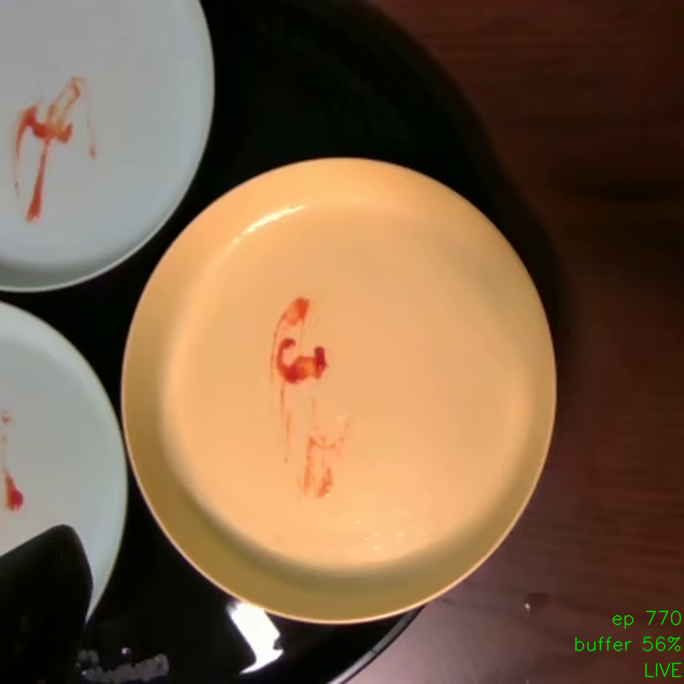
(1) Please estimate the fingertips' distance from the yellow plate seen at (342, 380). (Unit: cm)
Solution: 16.8 cm
